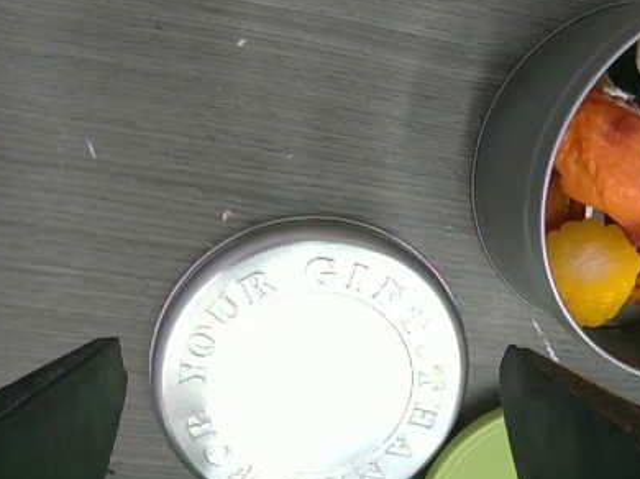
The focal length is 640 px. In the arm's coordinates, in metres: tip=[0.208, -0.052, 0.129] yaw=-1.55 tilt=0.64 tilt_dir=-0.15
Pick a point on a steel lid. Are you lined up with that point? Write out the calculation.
Steel lid: at (310, 340)
Where the gripper would land if it went straight down: (279, 260)
Error right in the picture ≈ 0.012 m
Error up in the picture ≈ -0.033 m
Picture right, in the arm's axes = (cos(yaw), sin(yaw)) = (cos(-1.55), sin(-1.55)) = (0.021, -1.000)
Picture up, in the arm's axes = (-sin(yaw), cos(yaw)) = (1.000, 0.021)
Move = error right × picture right + error up × picture up = 0.012 × (0.021, -1.000) + (-0.033) × (1.000, 0.021) = (-0.033, -0.013) m
New position = tip + move = (0.208, -0.052) + (-0.033, -0.013) = (0.175, -0.065) m
Distance to move = √((-0.033)² + (-0.013)²) = 0.035 m
Lined up (within 0.02 m)? 0.035 ≥ 0.02, so no
